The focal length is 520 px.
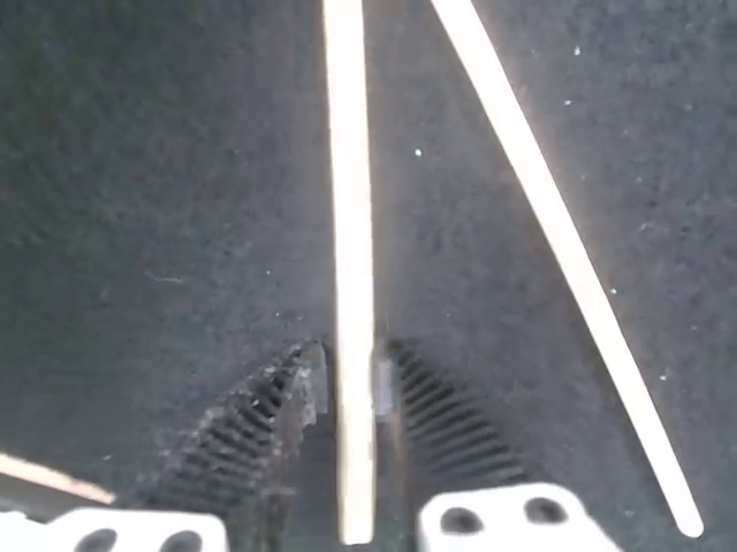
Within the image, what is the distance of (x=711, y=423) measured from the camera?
0.466 feet

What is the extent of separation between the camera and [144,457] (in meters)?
0.130

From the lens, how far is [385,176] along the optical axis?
0.106m

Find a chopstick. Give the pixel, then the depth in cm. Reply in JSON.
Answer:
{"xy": [349, 207], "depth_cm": 10.8}

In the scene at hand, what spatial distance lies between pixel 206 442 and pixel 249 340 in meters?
0.032

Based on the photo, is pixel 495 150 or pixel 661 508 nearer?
pixel 495 150

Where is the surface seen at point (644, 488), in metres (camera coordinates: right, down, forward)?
(0.081, 0.063, 0.150)

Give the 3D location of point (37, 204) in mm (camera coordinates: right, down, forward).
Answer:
(-63, -13, 102)

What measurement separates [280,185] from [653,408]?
0.112 metres

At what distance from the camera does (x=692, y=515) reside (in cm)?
15.7

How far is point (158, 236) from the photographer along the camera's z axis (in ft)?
0.351

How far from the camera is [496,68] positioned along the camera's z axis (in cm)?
9.9

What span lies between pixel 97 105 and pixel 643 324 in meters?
0.128

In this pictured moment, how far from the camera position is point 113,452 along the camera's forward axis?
0.421 ft

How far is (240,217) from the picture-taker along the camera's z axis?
0.107 meters

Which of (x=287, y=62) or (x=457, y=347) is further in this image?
(x=457, y=347)

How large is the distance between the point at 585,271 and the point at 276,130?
7.5 cm

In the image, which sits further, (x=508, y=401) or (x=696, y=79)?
(x=508, y=401)
